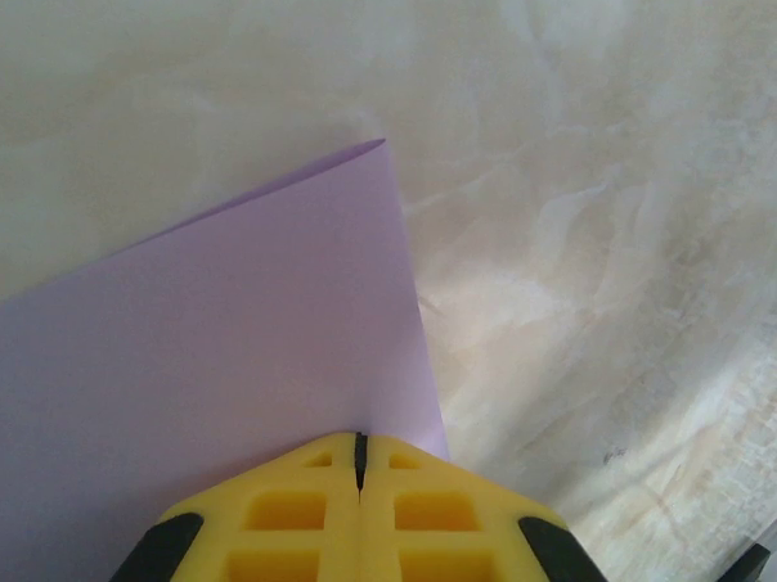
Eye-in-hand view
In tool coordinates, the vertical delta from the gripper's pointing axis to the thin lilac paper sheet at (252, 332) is 32 millimetres up.
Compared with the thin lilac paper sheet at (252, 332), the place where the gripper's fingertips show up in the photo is lower.
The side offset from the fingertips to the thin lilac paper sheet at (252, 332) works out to 16 millimetres to the left.
